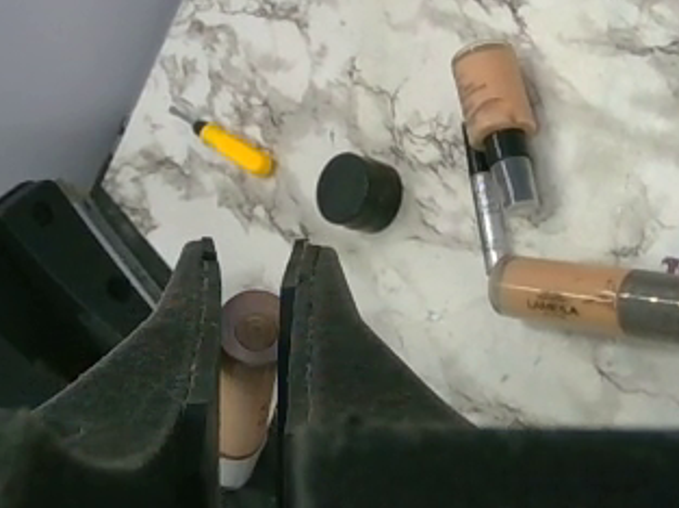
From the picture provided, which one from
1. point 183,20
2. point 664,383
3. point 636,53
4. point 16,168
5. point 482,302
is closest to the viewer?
point 664,383

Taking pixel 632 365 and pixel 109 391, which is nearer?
pixel 109 391

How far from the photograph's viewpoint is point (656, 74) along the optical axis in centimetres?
42.3

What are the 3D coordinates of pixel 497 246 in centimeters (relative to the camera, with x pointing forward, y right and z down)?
(46.3, 8.5, -0.5)

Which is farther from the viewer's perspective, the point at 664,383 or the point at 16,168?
the point at 16,168

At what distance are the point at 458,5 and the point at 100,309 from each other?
0.353 metres

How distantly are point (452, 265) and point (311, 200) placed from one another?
0.133 meters

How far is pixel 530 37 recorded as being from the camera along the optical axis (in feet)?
1.573

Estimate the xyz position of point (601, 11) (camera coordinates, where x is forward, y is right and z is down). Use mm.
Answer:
(449, 141, -130)

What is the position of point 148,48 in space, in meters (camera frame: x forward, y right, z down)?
(0.820, -0.189, -0.203)

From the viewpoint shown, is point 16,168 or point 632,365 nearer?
point 632,365

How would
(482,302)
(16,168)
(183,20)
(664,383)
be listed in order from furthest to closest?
(16,168) > (183,20) > (482,302) > (664,383)

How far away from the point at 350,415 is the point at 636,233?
0.370 meters

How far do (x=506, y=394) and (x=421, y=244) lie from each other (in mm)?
104

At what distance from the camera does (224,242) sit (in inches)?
25.66

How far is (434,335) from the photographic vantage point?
0.498m

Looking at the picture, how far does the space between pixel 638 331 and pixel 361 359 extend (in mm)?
321

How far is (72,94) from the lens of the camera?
799 mm

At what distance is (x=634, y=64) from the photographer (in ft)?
1.415

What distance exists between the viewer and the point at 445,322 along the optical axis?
1.620ft

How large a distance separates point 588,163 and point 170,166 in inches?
15.55

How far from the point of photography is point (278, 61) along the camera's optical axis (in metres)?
0.640

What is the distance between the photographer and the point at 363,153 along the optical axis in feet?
1.841
